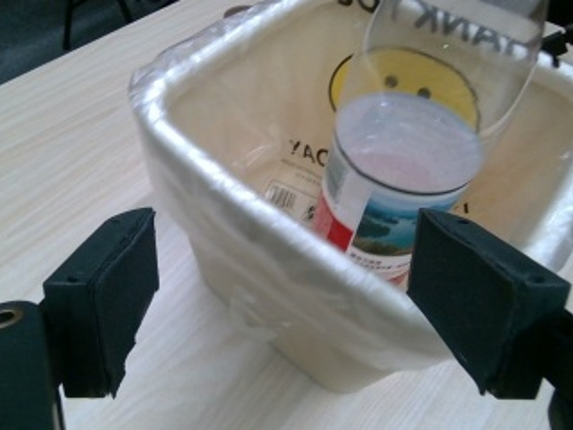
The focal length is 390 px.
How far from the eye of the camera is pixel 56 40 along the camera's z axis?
56.11 inches

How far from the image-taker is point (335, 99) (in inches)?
10.45

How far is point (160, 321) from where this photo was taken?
0.819 feet

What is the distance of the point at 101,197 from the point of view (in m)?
0.301

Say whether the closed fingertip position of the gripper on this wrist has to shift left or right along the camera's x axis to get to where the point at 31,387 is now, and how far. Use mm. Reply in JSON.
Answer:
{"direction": "left", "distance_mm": 33}

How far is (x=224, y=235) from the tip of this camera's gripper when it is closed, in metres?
0.039

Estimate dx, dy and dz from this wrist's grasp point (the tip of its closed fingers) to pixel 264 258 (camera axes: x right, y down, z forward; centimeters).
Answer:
(-0.8, 0.8, 2.2)

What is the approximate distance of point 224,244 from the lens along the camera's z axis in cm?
15.3

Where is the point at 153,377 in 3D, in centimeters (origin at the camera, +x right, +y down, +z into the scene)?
(-8.2, 9.9, 23.0)

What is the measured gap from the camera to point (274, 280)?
0.466 ft

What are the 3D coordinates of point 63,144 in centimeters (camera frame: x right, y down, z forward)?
(-19.9, -6.3, 33.0)

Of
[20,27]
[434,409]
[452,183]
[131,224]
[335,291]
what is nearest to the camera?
[131,224]

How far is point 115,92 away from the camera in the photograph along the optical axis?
37.3 cm

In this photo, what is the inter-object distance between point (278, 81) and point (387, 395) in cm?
20.0

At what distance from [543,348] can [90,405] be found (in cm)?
23.5

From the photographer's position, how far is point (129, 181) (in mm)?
312

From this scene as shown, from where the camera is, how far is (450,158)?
156 millimetres

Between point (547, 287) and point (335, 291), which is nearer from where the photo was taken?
point (547, 287)

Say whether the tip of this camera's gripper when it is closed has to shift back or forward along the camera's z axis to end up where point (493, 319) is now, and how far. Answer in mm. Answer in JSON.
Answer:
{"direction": "back", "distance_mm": 39}

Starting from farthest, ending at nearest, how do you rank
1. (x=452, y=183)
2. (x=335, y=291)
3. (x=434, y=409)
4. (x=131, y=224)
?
1. (x=434, y=409)
2. (x=452, y=183)
3. (x=335, y=291)
4. (x=131, y=224)

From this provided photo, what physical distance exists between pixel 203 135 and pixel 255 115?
0.046 meters

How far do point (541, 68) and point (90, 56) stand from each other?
0.408 meters

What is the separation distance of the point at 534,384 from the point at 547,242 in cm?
7.0

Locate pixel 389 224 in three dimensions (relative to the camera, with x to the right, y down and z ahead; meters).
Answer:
(0.044, 0.004, 0.173)

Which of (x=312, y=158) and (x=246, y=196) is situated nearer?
(x=246, y=196)

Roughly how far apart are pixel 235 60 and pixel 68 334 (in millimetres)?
159
